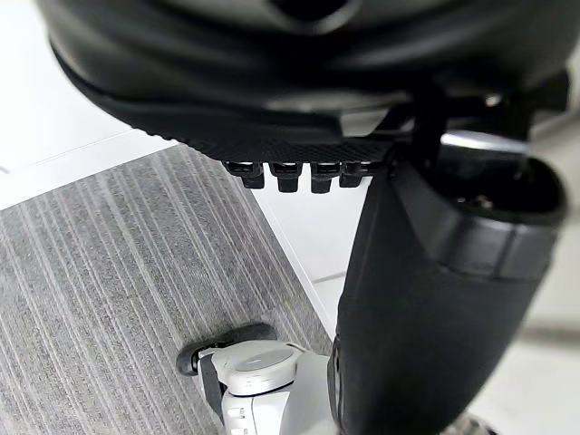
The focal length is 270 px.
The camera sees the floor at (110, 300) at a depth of 54.2cm.
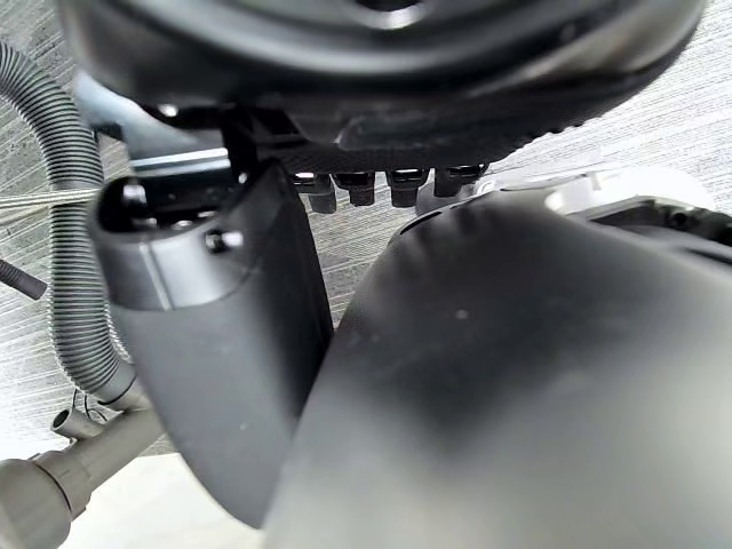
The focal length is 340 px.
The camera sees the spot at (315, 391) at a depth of 6.7cm.
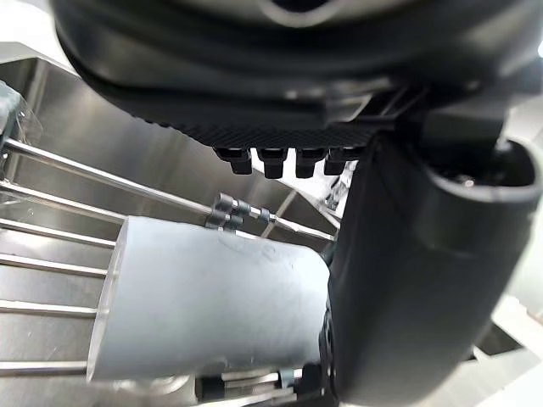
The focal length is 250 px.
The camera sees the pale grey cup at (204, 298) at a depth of 11.6cm.
